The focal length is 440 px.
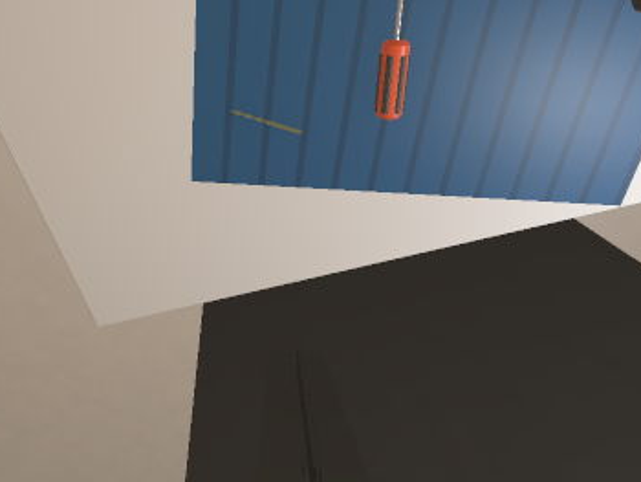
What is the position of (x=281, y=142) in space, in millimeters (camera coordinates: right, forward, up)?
(-33, 350, 82)

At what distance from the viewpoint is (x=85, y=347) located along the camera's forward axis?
4.265ft

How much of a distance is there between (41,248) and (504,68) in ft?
3.90

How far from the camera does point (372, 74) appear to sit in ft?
1.10

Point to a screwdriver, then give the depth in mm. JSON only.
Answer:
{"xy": [394, 54], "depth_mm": 312}

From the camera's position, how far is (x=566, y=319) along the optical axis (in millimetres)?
749

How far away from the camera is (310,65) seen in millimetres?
322

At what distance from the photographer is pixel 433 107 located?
0.36 m

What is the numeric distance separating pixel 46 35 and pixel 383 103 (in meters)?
0.26

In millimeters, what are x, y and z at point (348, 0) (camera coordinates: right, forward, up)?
(21, 304, 175)

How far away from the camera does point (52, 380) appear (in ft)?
4.41

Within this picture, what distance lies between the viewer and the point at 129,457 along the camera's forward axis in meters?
1.57

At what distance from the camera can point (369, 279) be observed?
893 millimetres
